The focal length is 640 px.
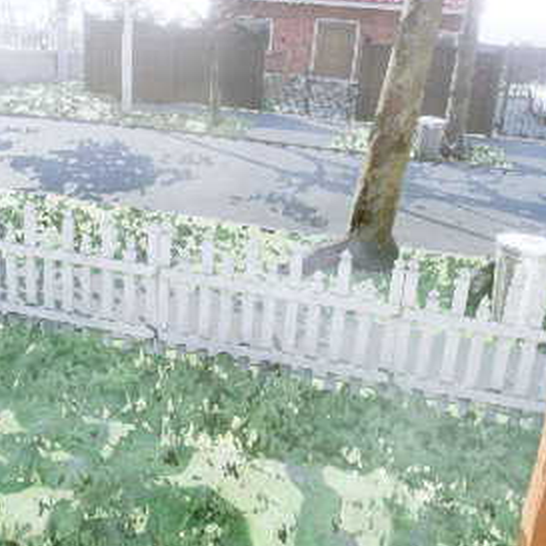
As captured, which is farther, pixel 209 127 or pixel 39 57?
pixel 39 57

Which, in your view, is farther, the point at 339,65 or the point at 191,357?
the point at 339,65

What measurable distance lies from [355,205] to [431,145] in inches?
333

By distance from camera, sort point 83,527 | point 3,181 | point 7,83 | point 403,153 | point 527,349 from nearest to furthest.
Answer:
point 83,527 → point 527,349 → point 403,153 → point 3,181 → point 7,83

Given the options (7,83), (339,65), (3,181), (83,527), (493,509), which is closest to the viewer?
(83,527)

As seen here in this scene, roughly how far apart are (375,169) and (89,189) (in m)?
5.44

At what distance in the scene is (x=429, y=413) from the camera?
5.24m

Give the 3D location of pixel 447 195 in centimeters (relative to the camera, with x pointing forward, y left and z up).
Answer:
(1251, -338, 158)

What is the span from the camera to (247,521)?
3.87 m

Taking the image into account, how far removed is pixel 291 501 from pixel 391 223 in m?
4.66

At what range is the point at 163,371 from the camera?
17.9 feet

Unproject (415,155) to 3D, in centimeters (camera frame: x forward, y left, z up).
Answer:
(1618, -360, 307)

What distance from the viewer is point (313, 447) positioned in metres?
4.64

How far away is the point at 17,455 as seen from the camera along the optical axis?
4.18 metres

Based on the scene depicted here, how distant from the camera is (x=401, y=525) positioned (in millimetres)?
3966

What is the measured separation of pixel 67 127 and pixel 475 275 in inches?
480

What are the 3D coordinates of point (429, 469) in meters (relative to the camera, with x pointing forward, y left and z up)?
(4.44, -1.03, -1.27)

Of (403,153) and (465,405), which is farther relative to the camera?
(403,153)

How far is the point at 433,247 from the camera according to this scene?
958 cm

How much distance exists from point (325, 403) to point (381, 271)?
128 inches

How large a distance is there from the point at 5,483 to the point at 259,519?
5.06 ft

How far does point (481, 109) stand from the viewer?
61.7ft

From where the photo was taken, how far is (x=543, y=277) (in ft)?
21.1
